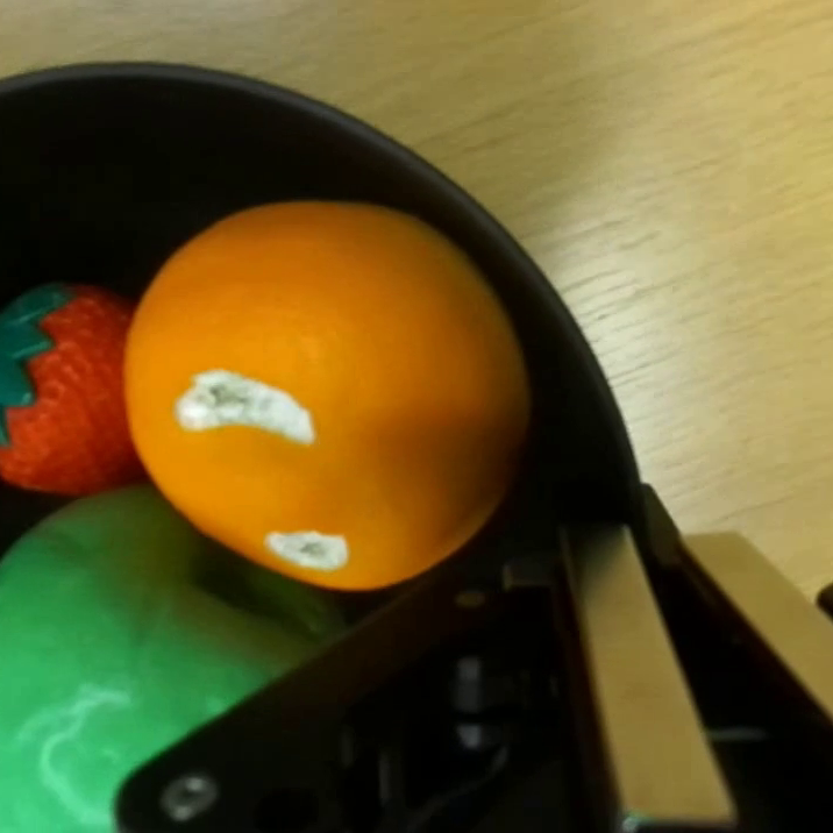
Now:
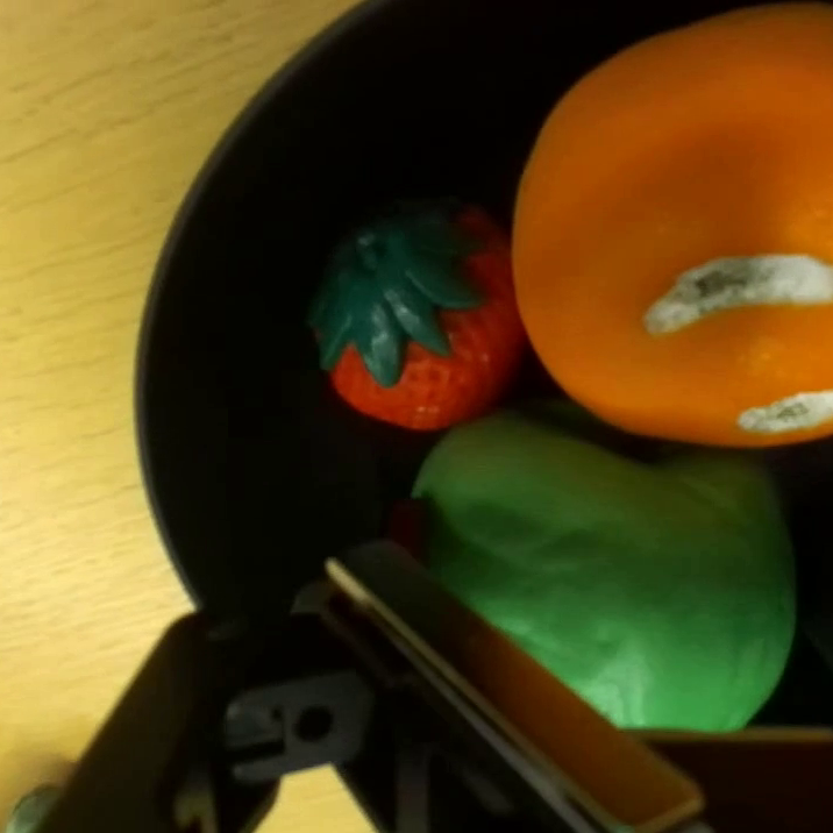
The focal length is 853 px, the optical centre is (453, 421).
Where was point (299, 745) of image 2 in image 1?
on the gripper
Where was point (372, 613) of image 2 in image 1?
on the gripper
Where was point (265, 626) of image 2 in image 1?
on the gripper
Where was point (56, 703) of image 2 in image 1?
out of view
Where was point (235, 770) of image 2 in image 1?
on the gripper
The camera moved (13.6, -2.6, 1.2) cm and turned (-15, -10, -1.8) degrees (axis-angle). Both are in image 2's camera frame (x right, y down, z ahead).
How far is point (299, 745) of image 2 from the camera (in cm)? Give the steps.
Same point in image 1: it moves with the camera, so can't triangulate
Depth by eye ≈ 11.2 cm
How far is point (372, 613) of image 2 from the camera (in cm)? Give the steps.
Same point in image 1: it moves with the camera, so can't triangulate
Depth by eye ≈ 11.5 cm
